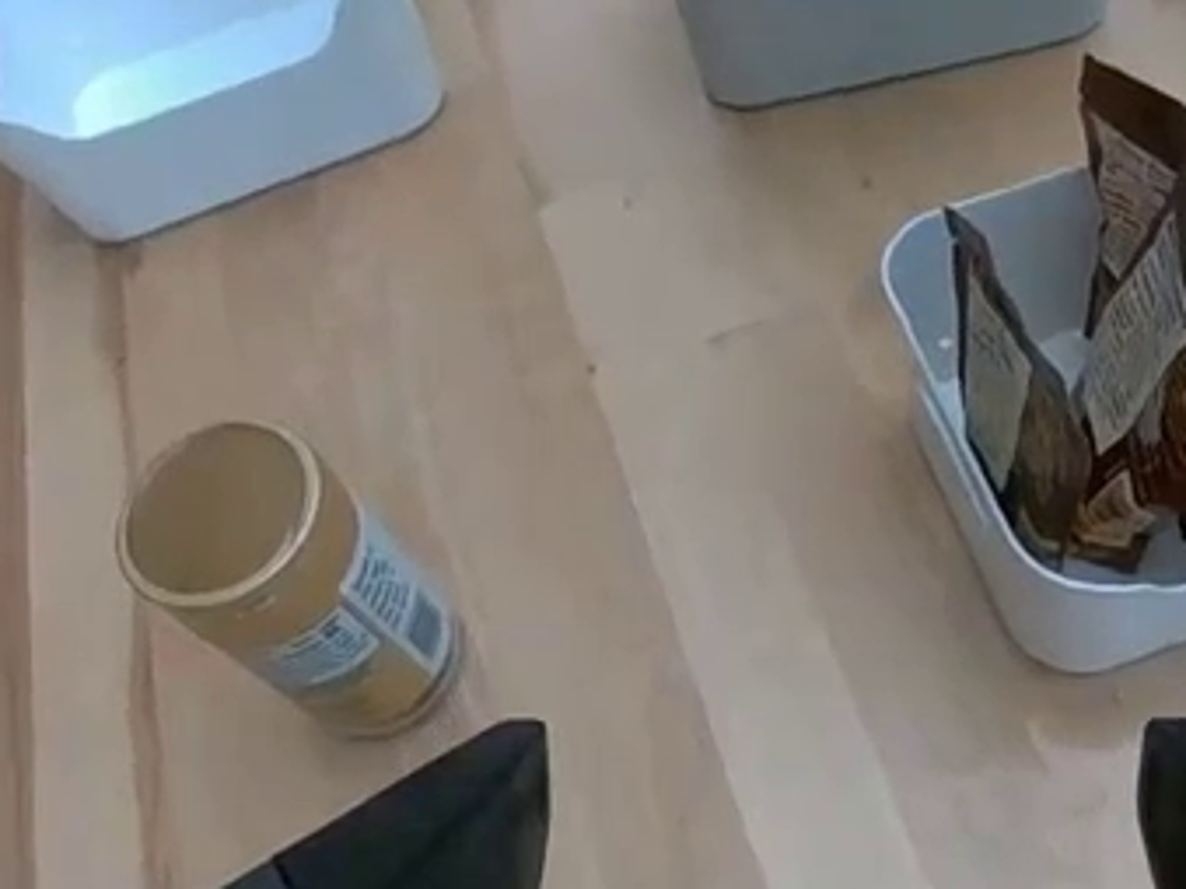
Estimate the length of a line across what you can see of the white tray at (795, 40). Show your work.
Physical size ≈ 17.6 cm
Edge pixels: (687, 22), (1096, 22)
Apparent size = 1096 − 687 = 409 px
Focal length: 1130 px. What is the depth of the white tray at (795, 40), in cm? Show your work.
Distance from the camera = focal length × physical size / apparent size = 1130 × 17.6 / 409 = 48.6 cm
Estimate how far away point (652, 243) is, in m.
0.47
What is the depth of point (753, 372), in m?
0.43
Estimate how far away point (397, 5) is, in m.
0.47
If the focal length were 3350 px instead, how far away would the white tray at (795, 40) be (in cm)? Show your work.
Distance from the camera = focal length × physical size / apparent size = 3350 × 17.6 / 409 = 144.2 cm
